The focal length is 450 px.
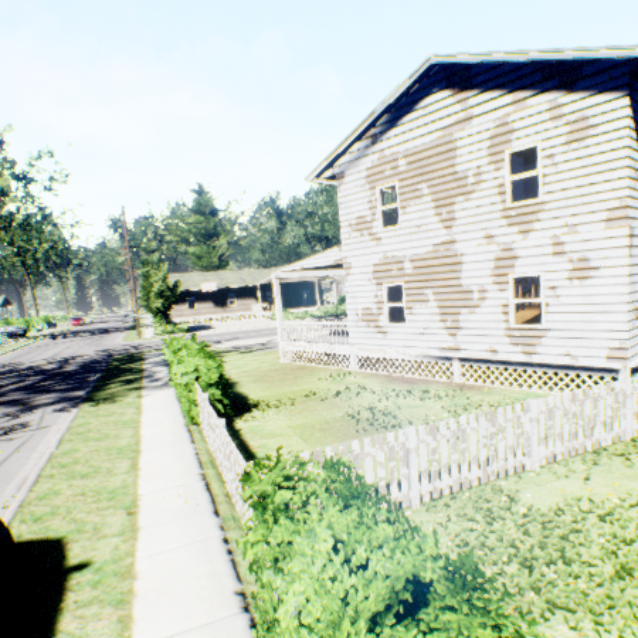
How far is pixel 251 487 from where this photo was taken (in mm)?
4161

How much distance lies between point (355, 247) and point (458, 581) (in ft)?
52.3

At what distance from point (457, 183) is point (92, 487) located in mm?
12625

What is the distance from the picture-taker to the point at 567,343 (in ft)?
39.4

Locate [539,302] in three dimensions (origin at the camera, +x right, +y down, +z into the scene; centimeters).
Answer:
(641, -46, 1274)

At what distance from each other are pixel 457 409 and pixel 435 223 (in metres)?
6.35

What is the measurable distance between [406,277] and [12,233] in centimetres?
8001

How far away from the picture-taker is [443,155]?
47.6ft

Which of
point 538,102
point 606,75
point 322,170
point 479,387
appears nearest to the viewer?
point 606,75

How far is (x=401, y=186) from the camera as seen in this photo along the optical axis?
15.9 meters

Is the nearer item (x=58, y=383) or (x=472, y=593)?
(x=472, y=593)

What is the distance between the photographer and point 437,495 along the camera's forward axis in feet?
23.0

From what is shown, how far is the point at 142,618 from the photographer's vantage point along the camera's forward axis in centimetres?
495

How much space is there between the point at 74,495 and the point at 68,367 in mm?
21671

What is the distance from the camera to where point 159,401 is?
1579 centimetres

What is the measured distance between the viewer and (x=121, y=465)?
9854mm

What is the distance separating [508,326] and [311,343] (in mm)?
9634

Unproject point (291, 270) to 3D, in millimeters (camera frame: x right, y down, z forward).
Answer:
(-1191, -2199, 21204)

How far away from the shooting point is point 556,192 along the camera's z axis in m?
11.9

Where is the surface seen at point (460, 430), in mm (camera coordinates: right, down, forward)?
(2304, 1814, 7113)

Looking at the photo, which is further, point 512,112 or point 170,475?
point 512,112

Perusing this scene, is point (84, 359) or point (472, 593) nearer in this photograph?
point (472, 593)

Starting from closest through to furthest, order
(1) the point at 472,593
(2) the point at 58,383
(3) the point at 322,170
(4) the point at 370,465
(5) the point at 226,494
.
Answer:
(1) the point at 472,593
(4) the point at 370,465
(5) the point at 226,494
(3) the point at 322,170
(2) the point at 58,383
